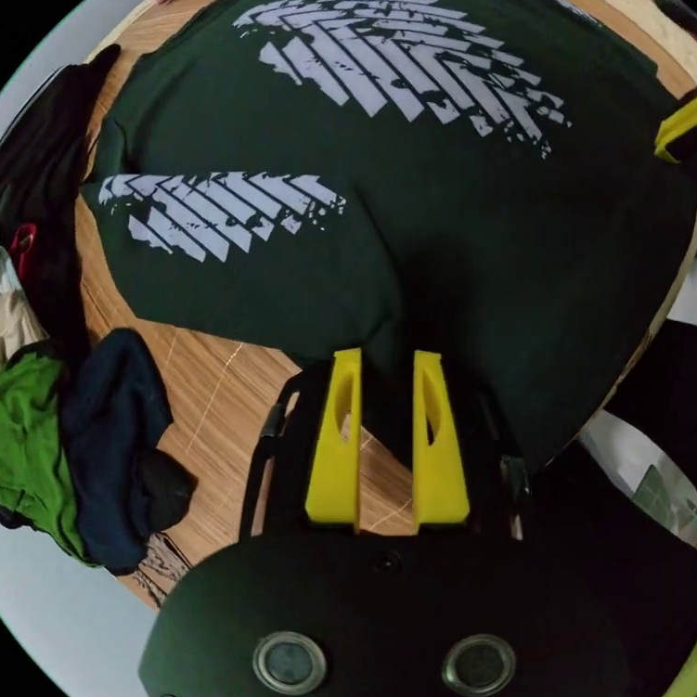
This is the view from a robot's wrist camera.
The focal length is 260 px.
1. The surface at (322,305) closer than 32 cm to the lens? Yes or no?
Yes.
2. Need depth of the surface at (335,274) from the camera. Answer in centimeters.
22.4
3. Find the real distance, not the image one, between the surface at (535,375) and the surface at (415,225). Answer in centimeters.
17.5
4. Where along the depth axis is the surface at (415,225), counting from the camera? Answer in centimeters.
20.3
